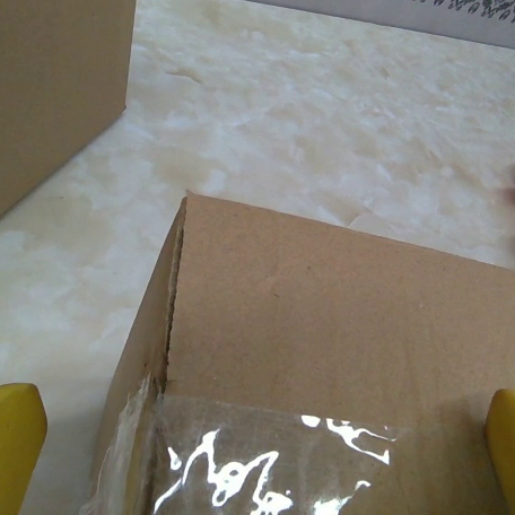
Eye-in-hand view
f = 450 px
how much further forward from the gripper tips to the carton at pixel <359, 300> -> Looks like 1.2 cm.
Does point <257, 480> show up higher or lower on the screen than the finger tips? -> In the 2D image, point <257, 480> appears lower than the finger tips.
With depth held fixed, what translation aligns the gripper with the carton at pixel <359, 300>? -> Translate 2.0 cm to the right and 2.0 cm up.
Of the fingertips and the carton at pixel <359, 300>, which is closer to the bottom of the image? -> The fingertips are nearer the bottom of the image than the carton at pixel <359, 300>.
